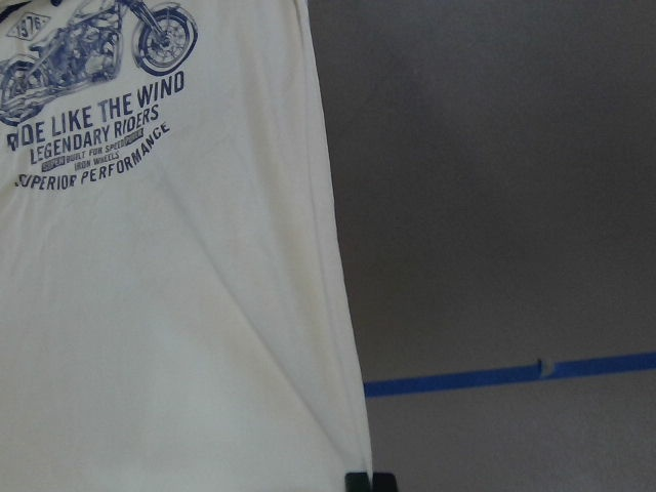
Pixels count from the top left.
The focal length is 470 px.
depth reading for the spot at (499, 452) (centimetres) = 30.2
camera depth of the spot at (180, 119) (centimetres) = 31.3
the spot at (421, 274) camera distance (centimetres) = 31.5
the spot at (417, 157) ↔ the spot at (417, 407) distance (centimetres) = 16.6
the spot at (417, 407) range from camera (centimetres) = 31.4
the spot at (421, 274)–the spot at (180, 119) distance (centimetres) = 18.9
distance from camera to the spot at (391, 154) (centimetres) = 31.9
